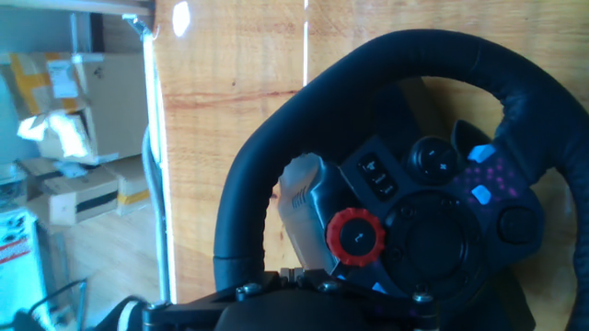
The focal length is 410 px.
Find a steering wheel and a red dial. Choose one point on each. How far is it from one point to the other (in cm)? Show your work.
Steering wheel: pixel (317, 124), depth ≈ 25.2 cm
Red dial: pixel (351, 217), depth ≈ 26.3 cm
Offset across the image ≈ 6.2 cm
Depth offset = 26.3 - 25.2 = 1.1 cm
Distance = √(offset across the image² + depth offset²) = √(6.2² + 1.1²) = 6.3 cm
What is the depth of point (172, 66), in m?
0.581
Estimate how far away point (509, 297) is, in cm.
37.3
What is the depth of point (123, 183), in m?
1.726
